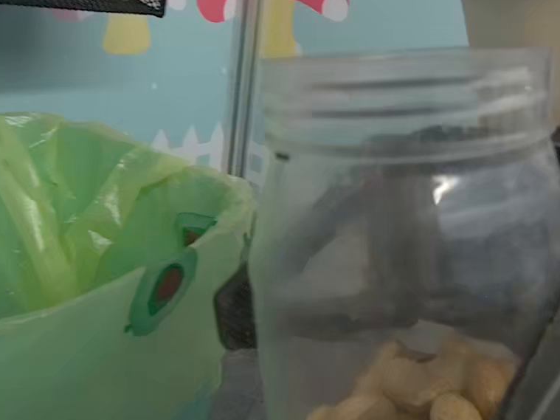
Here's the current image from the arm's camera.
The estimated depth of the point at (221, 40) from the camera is 33.8 inches.
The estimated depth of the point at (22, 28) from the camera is 24.7 inches.
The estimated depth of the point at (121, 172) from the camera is 14.9 inches.
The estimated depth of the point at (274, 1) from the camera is 33.3 inches.
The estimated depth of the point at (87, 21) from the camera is 26.8 inches.
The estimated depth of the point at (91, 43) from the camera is 27.2 inches.
